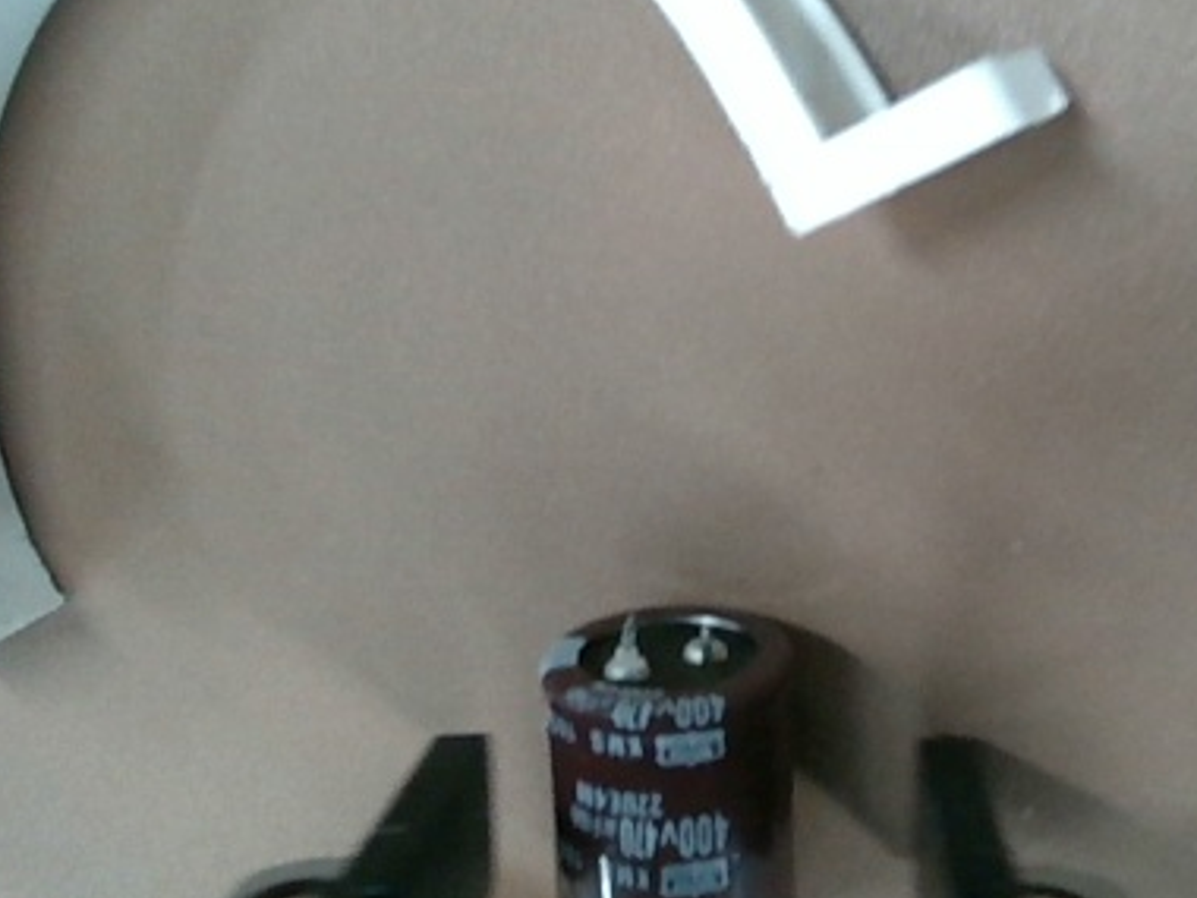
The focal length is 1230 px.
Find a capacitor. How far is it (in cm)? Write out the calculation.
Position in the image: (672, 729)
Endpoints: (560, 835), (790, 833)
Size in pixels = sqrt((790 - 560)^2 + (835 - 833)^2) = 230 px
Real size ≈ 2.6 cm
Depth = focal length * real size / size in pixels = 1230 * 2.6 / 230 = 13.9 cm
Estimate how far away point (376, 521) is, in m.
0.174
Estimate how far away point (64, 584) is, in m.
0.197
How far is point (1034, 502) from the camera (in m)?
0.143
